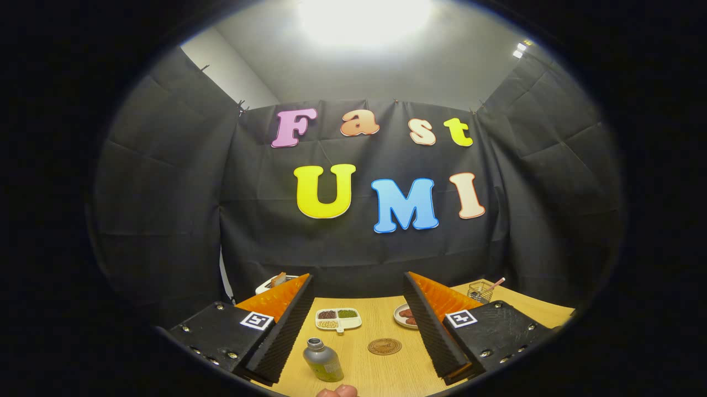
Input: closer one? the small plate seen at (405,315) / the spot at (306,258)
Output: the small plate seen at (405,315)
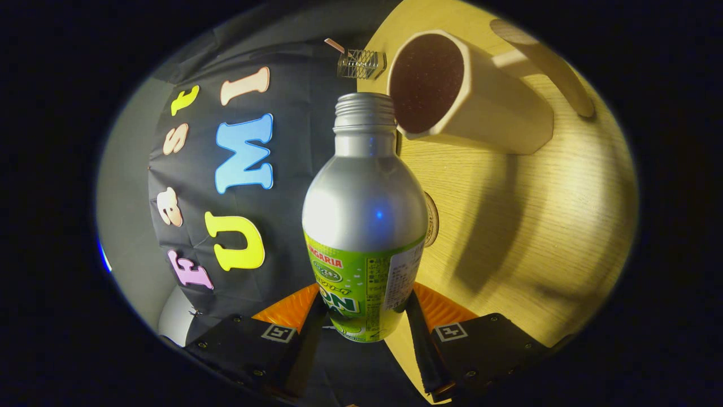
Input: closer one? the bottle seen at (364,226) / the spot at (275,115)
Output: the bottle seen at (364,226)
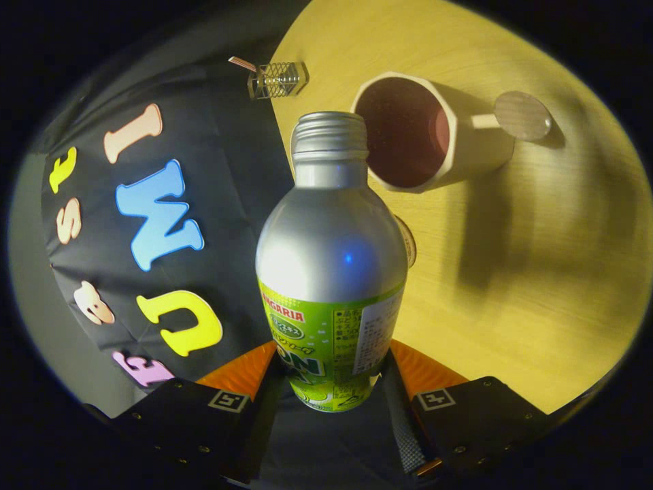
Input: closer one? the spot at (460,148) / the bottle seen at (331,272)
Output: the bottle seen at (331,272)
